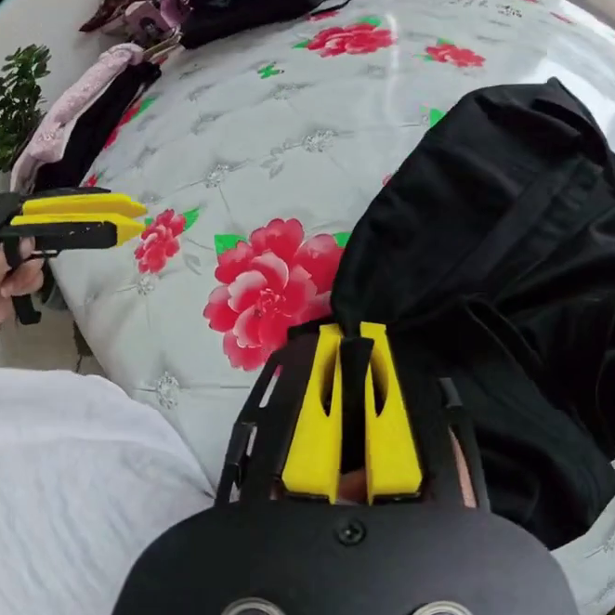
Q: Which is nearer to the camera, would you say: the spot at pixel (305, 273) or the spot at pixel (144, 166)?
A: It's the spot at pixel (305, 273).
Q: Tell me how far into the scene the floral bedspread @ (283, 126) sits, measured from the camera. A rough figure will do.
A: Somewhere near 27 cm.
Q: Camera-wise, the spot at pixel (131, 323) or the spot at pixel (261, 329), which is closer?
A: Should be the spot at pixel (261, 329).
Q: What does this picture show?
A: A black gripper with yellow jaws is holding part of a black piece of fabric over a pale surface printed with red flowers.
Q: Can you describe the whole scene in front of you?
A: A pale, shiny cover printed with red flowers and green leaves fills much of the view, with a large black cloth item on the right held between yellow gripper jaws. Another yellow and black gripper is on the left, with a hand beside it, and white fabric is in the lower left. Farther back there are pink and black fabric items near the edge and a green leafy plant.
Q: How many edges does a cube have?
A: Twelve edges
